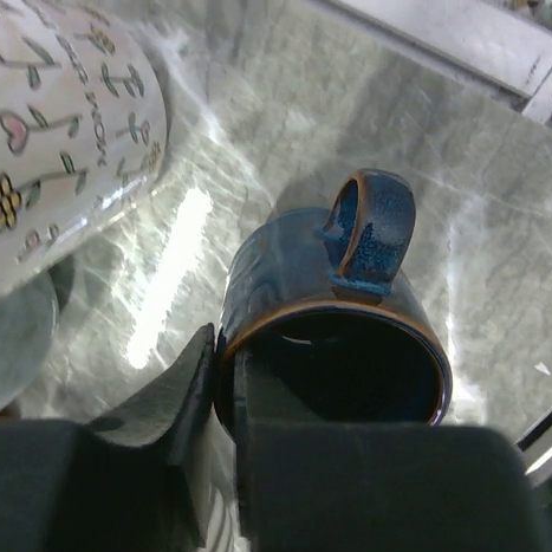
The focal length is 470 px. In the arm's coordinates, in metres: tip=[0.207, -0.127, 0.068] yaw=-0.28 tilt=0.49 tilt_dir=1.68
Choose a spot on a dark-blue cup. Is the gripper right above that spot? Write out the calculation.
Dark-blue cup: pixel (322, 304)
Spot straight below the gripper: (261, 266)
Offset right in the picture ≈ 0.031 m
Offset up in the picture ≈ 0.028 m (measured parallel to the ground, though from here the point appears below the landing spot)
Picture right, in the arm's axes = (cos(yaw), sin(yaw)) = (cos(-0.28), sin(-0.28)) = (0.961, -0.276)
Picture up, in the arm's axes = (-sin(yaw), cos(yaw)) = (0.276, 0.961)
Move = offset right × picture right + offset up × picture up = 0.031 × (0.961, -0.276) + 0.028 × (0.276, 0.961) = (0.038, 0.018) m
New position = tip + move = (0.207, -0.127) + (0.038, 0.018) = (0.245, -0.109) m
Distance to move = √(0.038² + 0.018²) = 0.042 m
Lined up (within 0.02 m)? 0.042 ≥ 0.02, so no
